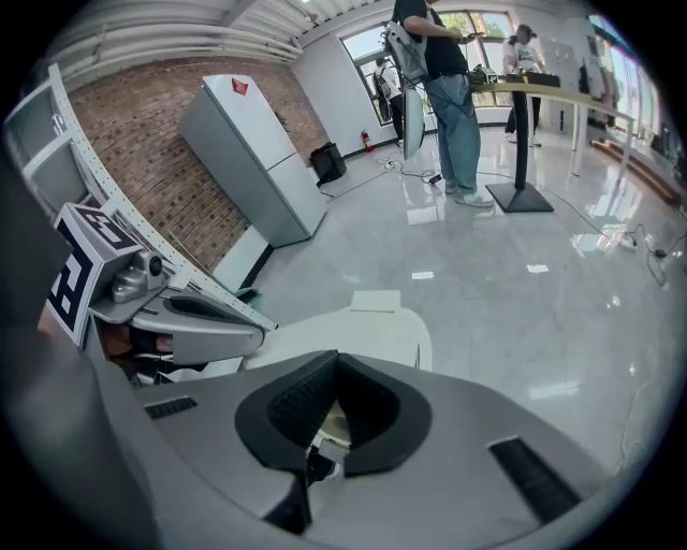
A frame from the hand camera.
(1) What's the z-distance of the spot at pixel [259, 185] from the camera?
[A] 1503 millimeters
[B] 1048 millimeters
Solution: B
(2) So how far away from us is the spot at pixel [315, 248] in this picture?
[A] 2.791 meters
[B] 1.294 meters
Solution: B
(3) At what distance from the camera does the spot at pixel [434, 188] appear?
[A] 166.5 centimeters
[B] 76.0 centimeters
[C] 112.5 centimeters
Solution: C
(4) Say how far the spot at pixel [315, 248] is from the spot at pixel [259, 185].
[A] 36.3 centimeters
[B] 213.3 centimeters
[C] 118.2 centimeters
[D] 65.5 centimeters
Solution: D
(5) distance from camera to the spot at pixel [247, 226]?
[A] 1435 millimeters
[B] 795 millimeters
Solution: A
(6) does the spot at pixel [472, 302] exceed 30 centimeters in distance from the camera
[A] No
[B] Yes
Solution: B
